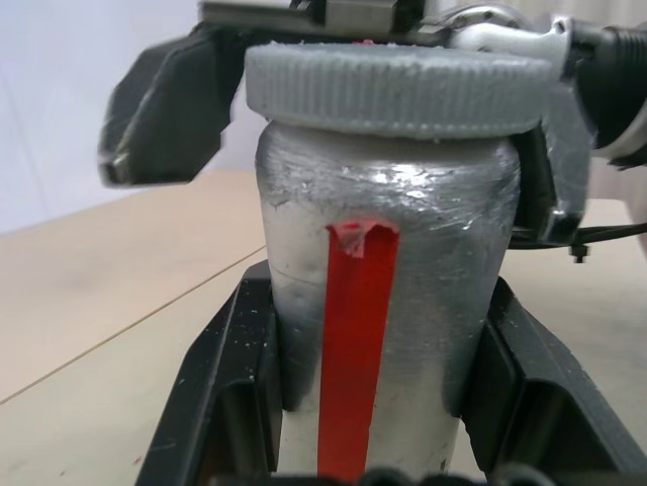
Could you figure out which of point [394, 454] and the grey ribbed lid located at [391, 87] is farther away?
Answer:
point [394, 454]
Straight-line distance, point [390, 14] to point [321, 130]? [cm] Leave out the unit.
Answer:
5.8
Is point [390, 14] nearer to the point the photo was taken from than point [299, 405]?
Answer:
No.
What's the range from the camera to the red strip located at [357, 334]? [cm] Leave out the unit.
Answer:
6.1
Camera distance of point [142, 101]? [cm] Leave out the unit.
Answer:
6.7
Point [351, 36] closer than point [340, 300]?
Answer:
No.
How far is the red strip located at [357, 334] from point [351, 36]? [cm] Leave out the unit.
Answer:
7.2
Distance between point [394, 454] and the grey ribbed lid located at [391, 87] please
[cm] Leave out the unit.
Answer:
6.5
